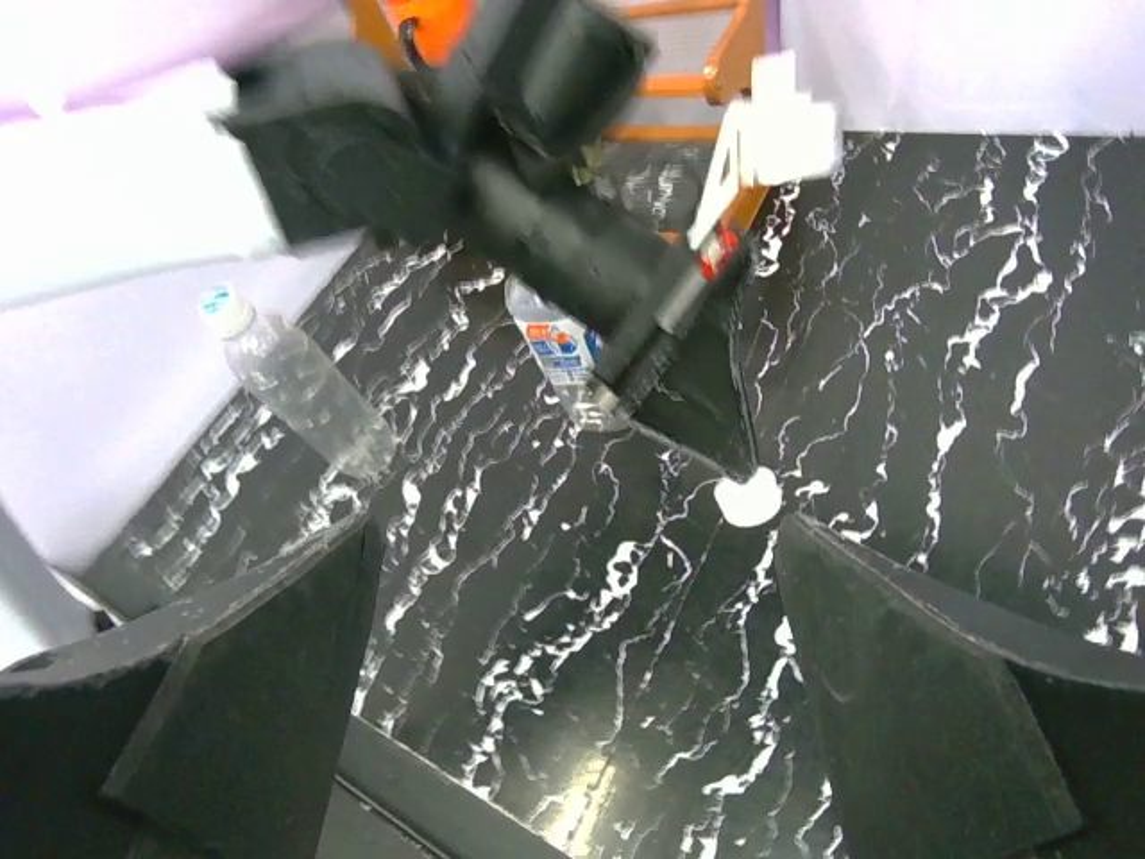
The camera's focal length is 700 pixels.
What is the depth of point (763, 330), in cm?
60.6
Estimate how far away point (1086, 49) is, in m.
0.564
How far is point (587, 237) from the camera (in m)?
0.306
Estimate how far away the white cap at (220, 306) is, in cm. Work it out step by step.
True size ≈ 4.1 cm
Edge pixels: (205, 291), (244, 330)
Apparent size = √((244 - 205)² + (330 - 291)²) = 55 px
Distance from the camera = focal length · true size / apparent size = 700 · 4.1 / 55 = 52.2 cm
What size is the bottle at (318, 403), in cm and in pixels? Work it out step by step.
True size ≈ 21.6 cm
Edge pixels: (207, 292), (384, 469)
Apparent size = √((384 - 207)² + (469 - 292)²) = 250 px
